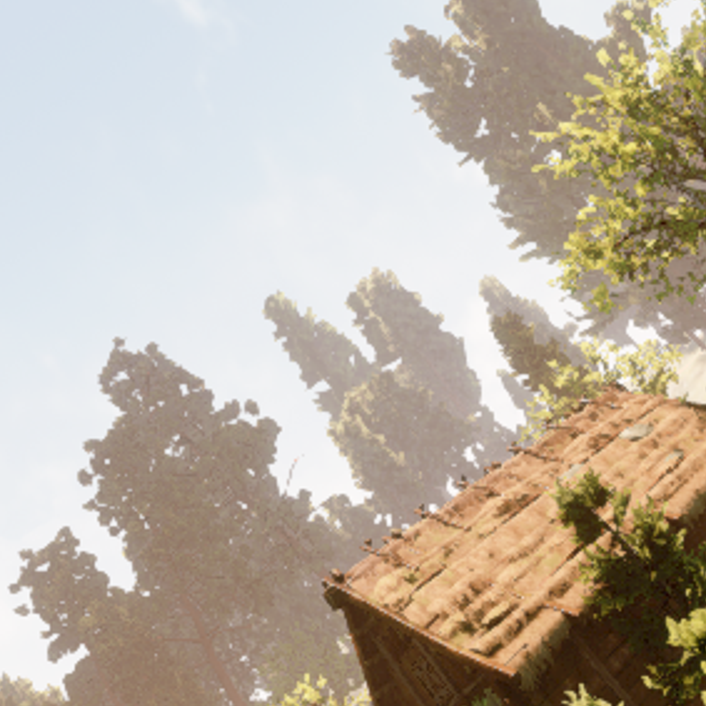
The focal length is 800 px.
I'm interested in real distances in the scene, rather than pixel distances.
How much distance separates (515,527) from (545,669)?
4.81 m

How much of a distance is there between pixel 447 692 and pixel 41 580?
66.9m

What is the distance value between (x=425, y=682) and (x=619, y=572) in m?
6.78

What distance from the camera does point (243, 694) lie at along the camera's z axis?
8202 centimetres

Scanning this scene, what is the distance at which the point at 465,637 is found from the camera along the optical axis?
58.3ft

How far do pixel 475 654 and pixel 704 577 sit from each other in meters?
5.17

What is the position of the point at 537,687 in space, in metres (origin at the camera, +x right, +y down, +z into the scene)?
(3.91, 6.83, 16.26)

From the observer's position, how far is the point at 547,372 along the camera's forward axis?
2384 inches

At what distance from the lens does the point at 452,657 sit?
57.8 feet

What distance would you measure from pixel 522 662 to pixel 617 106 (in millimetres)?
17638

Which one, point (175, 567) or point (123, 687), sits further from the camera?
point (175, 567)

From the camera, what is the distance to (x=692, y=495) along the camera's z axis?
19.9m

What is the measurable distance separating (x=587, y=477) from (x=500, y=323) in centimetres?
4751

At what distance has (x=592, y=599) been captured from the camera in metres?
16.5

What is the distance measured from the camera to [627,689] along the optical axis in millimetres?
16936

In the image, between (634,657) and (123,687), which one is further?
(123,687)

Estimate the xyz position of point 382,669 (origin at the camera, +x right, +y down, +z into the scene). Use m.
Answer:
(1.03, 8.59, 22.21)

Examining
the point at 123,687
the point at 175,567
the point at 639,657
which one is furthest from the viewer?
the point at 175,567

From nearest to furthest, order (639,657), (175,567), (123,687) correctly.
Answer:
(639,657) → (123,687) → (175,567)

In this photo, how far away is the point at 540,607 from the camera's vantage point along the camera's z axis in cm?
1789

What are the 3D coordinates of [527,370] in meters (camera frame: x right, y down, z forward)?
(14.18, 1.34, 61.55)

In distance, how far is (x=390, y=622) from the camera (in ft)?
63.7

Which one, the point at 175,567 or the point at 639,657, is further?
the point at 175,567
